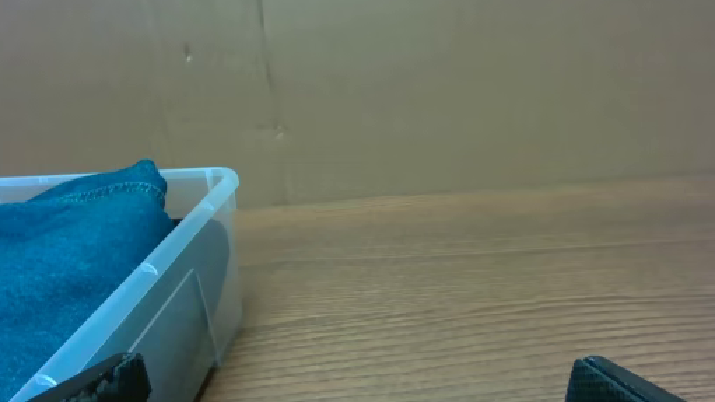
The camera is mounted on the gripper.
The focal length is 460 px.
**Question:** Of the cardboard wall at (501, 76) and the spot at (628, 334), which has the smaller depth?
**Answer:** The spot at (628, 334) is nearer.

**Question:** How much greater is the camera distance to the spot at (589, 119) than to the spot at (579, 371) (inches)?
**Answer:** Estimated 19.9 inches.

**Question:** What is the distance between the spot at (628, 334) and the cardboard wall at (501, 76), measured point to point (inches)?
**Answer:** Best guess: 13.6 inches.

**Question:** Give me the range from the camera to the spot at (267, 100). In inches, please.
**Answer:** Roughly 23.5 inches.

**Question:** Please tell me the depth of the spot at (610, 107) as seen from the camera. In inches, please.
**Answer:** Depth: 23.2 inches.

